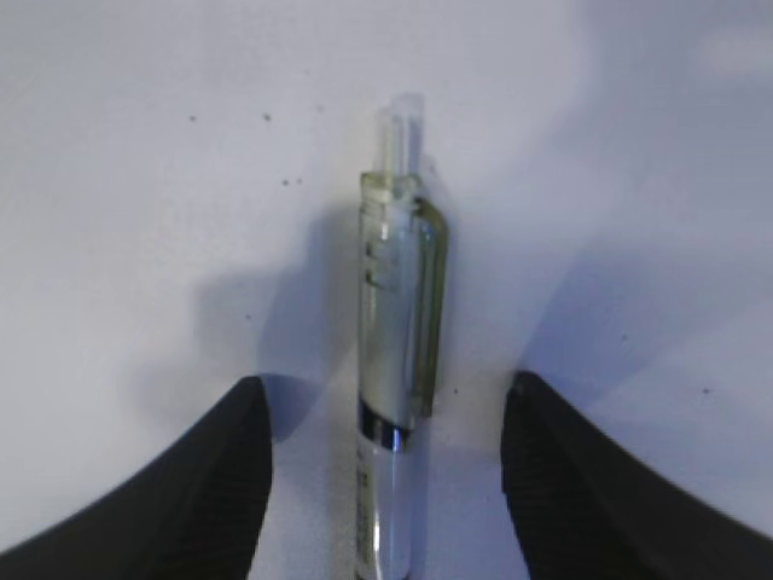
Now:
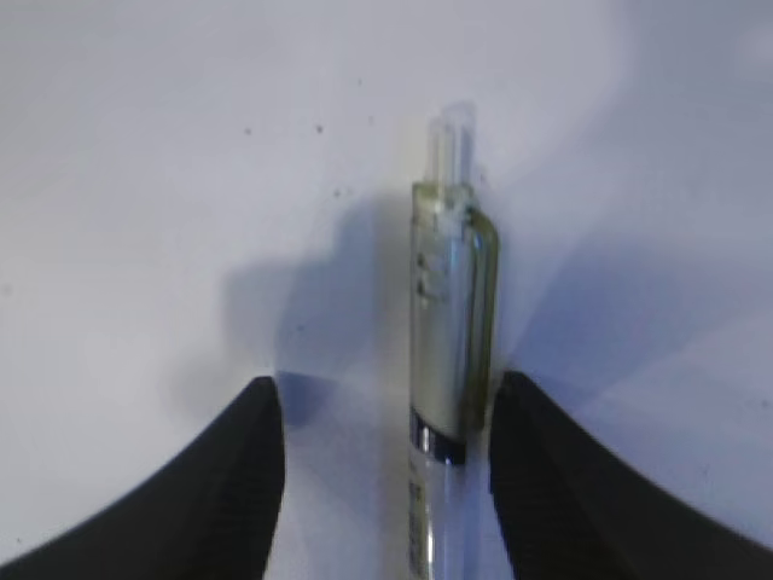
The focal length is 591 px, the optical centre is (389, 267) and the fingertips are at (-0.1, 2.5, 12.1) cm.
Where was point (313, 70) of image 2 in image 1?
[260, 59]
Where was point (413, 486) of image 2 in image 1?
[360, 474]
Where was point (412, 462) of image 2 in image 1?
[359, 450]
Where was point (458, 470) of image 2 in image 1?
[405, 457]
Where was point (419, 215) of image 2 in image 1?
[367, 205]
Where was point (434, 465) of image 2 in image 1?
[381, 453]
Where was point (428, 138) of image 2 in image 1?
[375, 128]
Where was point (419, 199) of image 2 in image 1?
[367, 189]
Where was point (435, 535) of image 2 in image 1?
[381, 523]
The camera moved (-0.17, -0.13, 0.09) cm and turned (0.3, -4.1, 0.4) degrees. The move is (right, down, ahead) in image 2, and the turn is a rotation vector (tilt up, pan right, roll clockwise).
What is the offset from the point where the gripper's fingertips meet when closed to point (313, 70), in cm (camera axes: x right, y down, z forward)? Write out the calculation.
Same point in image 1: (260, 59)
Lens distortion: small, but the shift is too small to rely on once the turn is undone
Depth by eye ≈ 10.7 cm
Right of the camera = (x − centre x) × depth / focal length = (313 − 389) × 10.7 / 591 = -1.4 cm
Down from the camera = (y − centre y) × depth / focal length = (70 − 267) × 10.7 / 591 = -3.6 cm
Offset = (right, down, depth) − fingertips = (-1.4, -3.6, 10.7) − (-0.1, 2.5, 12.1) = (-1.3, -6.1, -1.4) cm
Between the fingers? no
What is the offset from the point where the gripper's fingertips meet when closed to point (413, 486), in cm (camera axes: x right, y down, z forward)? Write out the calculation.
Same point in image 1: (360, 474)
Lens distortion: small
Corrected for the turn = (360, 474) rotated by (-0.3, 4.1, -0.4) degrees = (404, 477)
Disparity in x = 404 − 413 = -9 px, too small to triangulate
Depth by eye ≈ 11.8 cm
Right of the camera = (x − centre x) × depth / focal length = (413 − 389) × 11.8 / 591 = 0.5 cm
Down from the camera = (y − centre y) × depth / focal length = (486 − 267) × 11.8 / 591 = 4.4 cm
Offset = (right, down, depth) − fingertips = (0.5, 4.4, 11.8) − (-0.1, 2.5, 12.1) = (0.6, 1.9, -0.3) cm
Between the fingers? maybe
